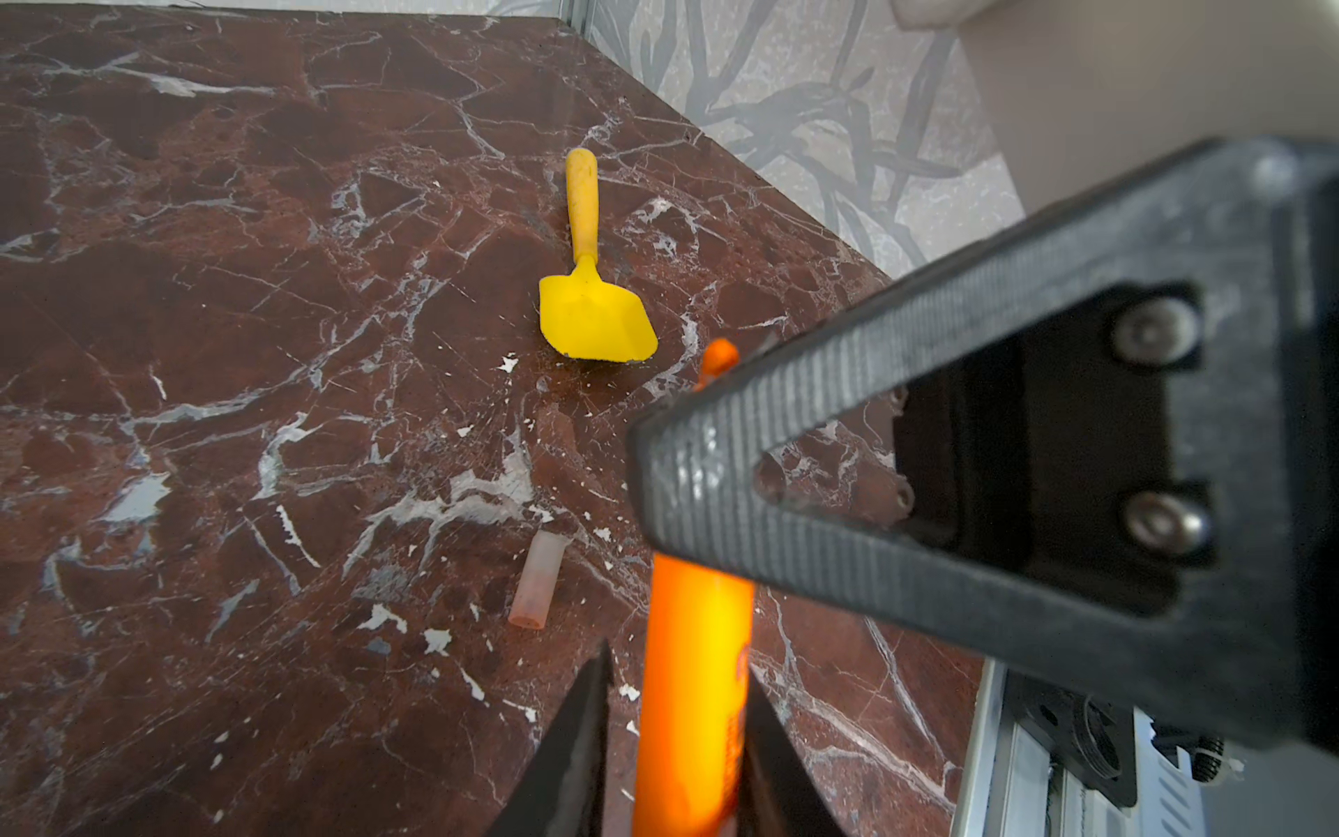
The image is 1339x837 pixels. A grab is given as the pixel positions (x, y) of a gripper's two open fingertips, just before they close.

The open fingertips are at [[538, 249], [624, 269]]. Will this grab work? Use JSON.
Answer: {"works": true}

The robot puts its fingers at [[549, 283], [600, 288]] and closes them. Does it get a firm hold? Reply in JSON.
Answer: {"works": false, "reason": "finger_hits_object"}

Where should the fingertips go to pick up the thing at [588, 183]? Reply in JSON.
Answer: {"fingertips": [[558, 262], [610, 272]]}

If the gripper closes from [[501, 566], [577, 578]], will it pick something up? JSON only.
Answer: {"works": true}

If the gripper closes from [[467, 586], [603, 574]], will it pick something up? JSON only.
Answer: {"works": true}

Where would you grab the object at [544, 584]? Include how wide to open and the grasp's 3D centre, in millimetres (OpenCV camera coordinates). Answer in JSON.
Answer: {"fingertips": [[497, 568], [578, 589]], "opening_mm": 37, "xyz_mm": [-58, 68, 212]}

